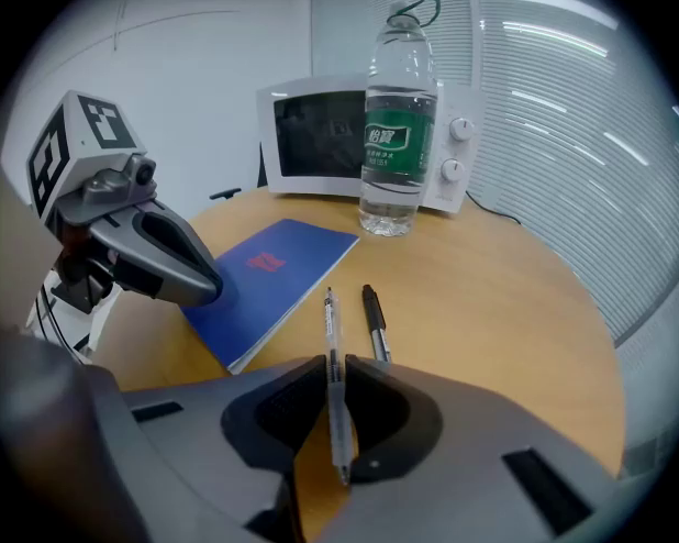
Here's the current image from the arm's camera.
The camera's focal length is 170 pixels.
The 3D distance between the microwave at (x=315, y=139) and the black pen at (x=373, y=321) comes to thirty-four centimetres.
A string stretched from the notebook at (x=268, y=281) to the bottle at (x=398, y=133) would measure twenty-one centimetres.
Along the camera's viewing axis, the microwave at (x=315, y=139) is twenty-seven centimetres out.
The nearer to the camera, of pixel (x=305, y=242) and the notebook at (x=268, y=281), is the notebook at (x=268, y=281).
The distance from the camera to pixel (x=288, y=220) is twenty-eight centimetres.
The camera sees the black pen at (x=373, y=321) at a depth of thirteen centimetres.
